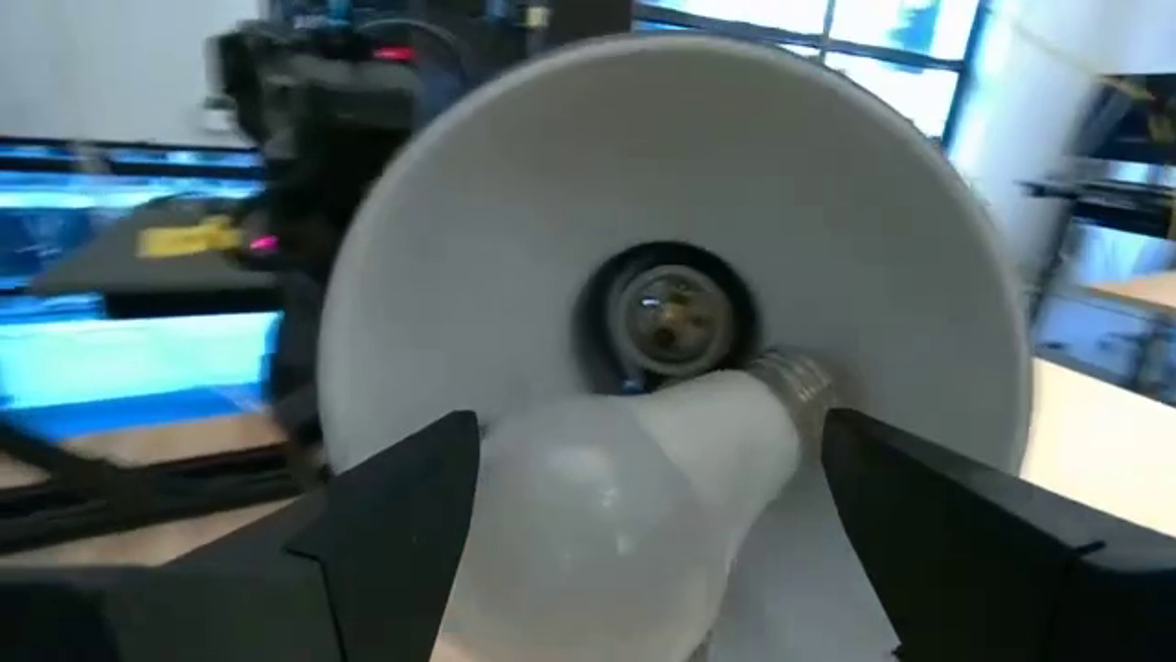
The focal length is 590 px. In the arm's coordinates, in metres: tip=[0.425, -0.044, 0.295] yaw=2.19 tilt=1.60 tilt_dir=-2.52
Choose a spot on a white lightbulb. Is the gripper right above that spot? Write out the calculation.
White lightbulb: at (607, 497)
Where the gripper would land: below the image
Error right in the image: about -0.009 m
Error up in the image: about -0.004 m
Image right, in the arm's axes = (cos(yaw), sin(yaw)) = (cos(2.19), sin(2.19)) = (-0.580, 0.814)
Image up, in the arm's axes = (-sin(yaw), cos(yaw)) = (-0.814, -0.580)
Move = error right * image right + error up * image up = -0.009 * (-0.580, 0.814) + (-0.004) * (-0.814, -0.580) = (0.008, -0.005) m
New position = tip + move = (0.425, -0.044) + (0.008, -0.005) = (0.433, -0.049) m
Length of the move = sqrt(0.008^2 + (-0.005)^2) = 0.009 m
Lined up (within 0.02 m)? 0.009 < 0.02, so yes
